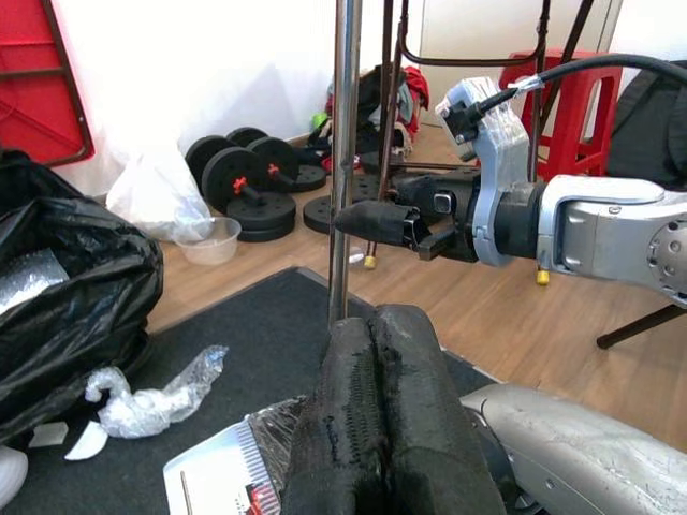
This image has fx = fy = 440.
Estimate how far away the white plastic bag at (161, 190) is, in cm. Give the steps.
Real size ≈ 24.6 cm
Edge pixels: (125, 168), (208, 219)
Size in the image = √((208 - 125)² + (219 - 168)²) = 97 px
Depth = focal length · real size / size in the image = 440 · 24.6 / 97 = 111.6 cm
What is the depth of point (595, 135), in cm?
136.6
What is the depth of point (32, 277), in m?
0.744
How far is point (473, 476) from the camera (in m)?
0.067
